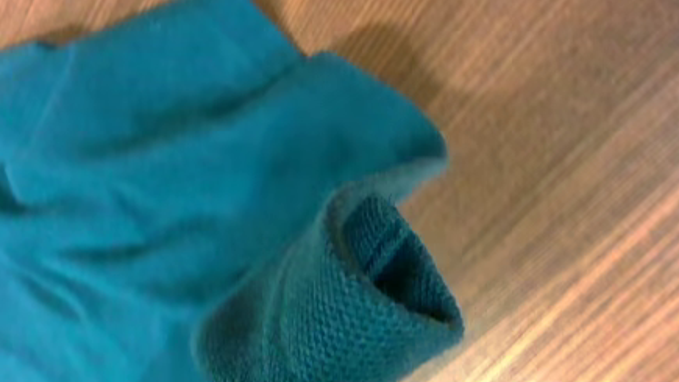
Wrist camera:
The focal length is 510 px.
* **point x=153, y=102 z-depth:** 26 cm
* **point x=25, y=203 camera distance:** 30 cm
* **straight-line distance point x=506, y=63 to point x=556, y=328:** 11 cm
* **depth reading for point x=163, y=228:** 27 cm
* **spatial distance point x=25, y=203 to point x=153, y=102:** 12 cm
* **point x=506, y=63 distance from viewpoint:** 22 cm
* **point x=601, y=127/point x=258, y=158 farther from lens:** point x=258, y=158
